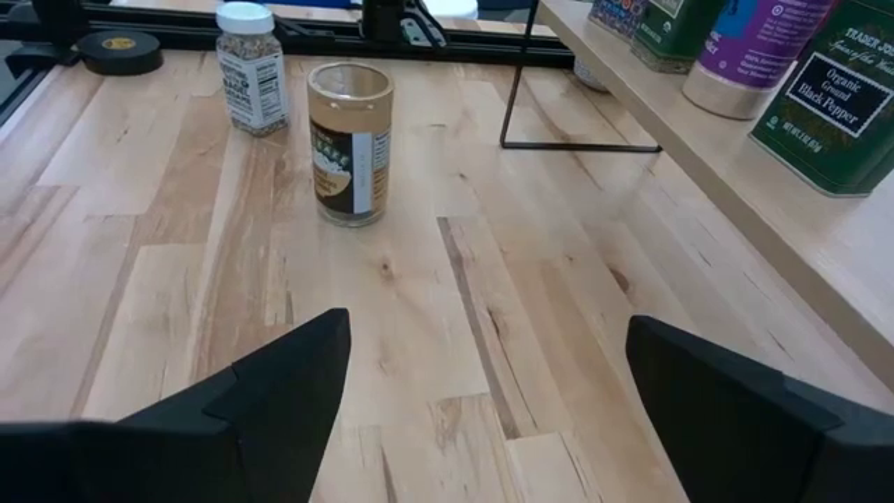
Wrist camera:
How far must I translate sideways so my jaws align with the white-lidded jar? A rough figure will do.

To be in line with the white-lidded jar, the fingertips should slide 0.19 metres to the left.

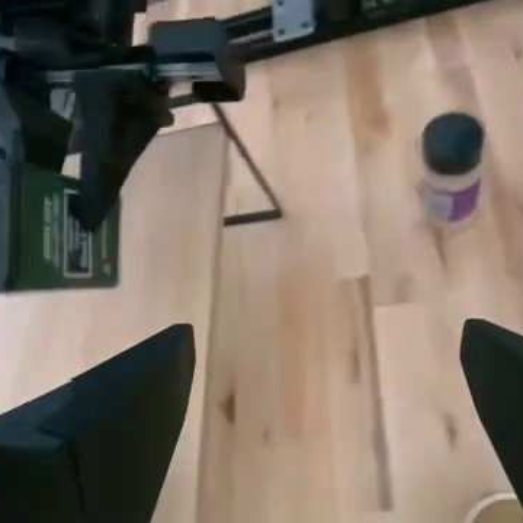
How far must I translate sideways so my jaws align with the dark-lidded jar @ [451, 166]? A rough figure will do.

To be in line with the dark-lidded jar @ [451, 166], the fingertips should slide 0.11 metres to the right.

